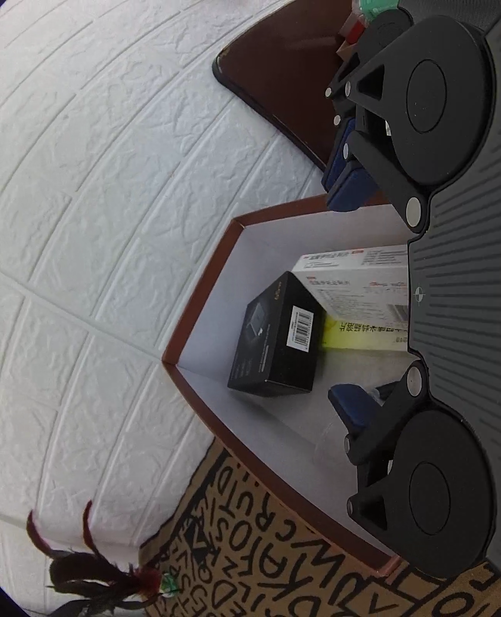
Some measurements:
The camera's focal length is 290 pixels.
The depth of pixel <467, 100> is 1.4 inches.
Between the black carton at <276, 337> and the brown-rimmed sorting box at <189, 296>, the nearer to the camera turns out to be the black carton.
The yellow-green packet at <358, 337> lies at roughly 9.0 inches from the camera.
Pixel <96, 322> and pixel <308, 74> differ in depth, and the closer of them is pixel <96, 322>.
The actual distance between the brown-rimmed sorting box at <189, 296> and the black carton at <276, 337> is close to 4.9 inches.
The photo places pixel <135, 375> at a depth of 11.2 inches.
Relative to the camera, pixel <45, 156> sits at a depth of 7.9 inches.
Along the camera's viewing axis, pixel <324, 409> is 9.5 inches out.
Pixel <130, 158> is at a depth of 9.9 inches.
